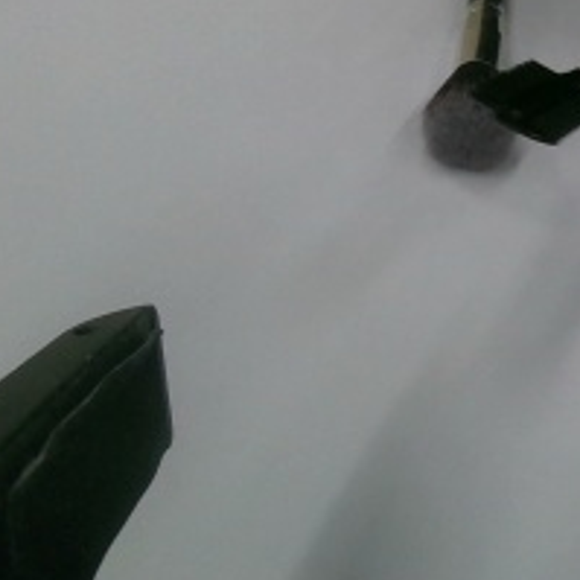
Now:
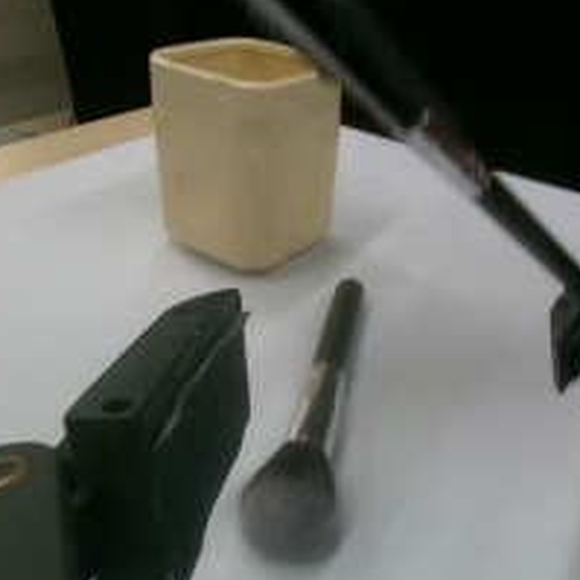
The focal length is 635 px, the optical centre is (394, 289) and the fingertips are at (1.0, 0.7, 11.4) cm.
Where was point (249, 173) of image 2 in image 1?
out of view
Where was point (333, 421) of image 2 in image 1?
[501, 46]
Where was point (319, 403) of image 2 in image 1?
[484, 32]
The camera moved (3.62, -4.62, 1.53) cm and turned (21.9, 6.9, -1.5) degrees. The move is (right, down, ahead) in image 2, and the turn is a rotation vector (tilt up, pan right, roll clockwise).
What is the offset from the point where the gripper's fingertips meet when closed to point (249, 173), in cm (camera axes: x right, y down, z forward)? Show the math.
Match in image 1: out of view, so can't triangulate
Depth ~ 31.9 cm
Right of the camera = (x - centre x) * depth / focal length = (249 - 394) * 31.9 / 635 = -7.3 cm
Down from the camera = (y - centre y) * depth / focal length = (173 - 289) * 31.9 / 635 = -5.8 cm
Offset = (right, down, depth) - fingertips = (-7.3, -5.8, 31.9) - (1.0, 0.7, 11.4) = (-8.3, -6.5, 20.5) cm
Between the fingers? no
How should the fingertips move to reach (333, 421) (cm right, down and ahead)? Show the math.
Match in image 1: (501, 46)
Lens distortion: small
Corrected for the turn = (501, 46) rotated by (-21.9, -6.9, 1.5) degrees = (421, 303)
Parallax in y = 303 - 421 = -118 px
Pixels from centre = 303 - 289 = 14 px
Depth = (focal length * move down - pixels from centre * move ahead) / parallax = (635 * (-4.62) - 14 * 1.53) / (-118) = (-2933.7 - 21.42) / (-118) = -2955.12 / (-118) = 25.0 cm
Right of the camera = (x - centre x) * depth / focal length = (333 - 394) * 25.0 / 635 = -2.4 cm
Down from the camera = (y - centre y) * depth / focal length = (421 - 289) * 25.0 / 635 = 5.2 cm
Offset = (right, down, depth) - fingertips = (-2.4, 5.2, 25.0) - (1.0, 0.7, 11.4) = (-3.4, 4.5, 13.6) cm
Between the fingers? no
